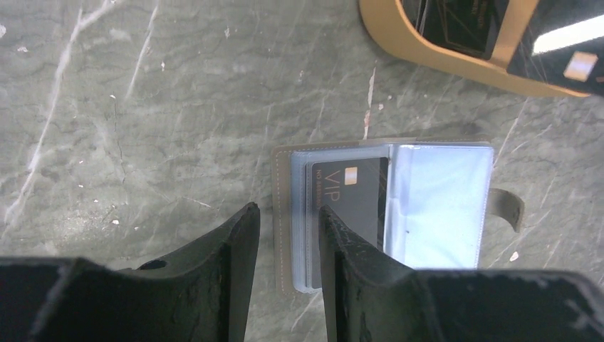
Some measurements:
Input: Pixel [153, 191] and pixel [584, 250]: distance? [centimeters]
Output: Somewhere around 40.7cm.
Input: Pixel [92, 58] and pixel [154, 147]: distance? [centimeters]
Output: Somewhere around 5.1cm.
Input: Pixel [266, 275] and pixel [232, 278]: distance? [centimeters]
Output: Somewhere around 12.0cm.
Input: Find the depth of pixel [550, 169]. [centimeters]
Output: Estimated at 27.0cm.
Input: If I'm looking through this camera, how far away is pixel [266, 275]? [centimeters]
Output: Estimated at 20.7cm.
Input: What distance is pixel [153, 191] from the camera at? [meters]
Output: I'd estimate 0.173m.
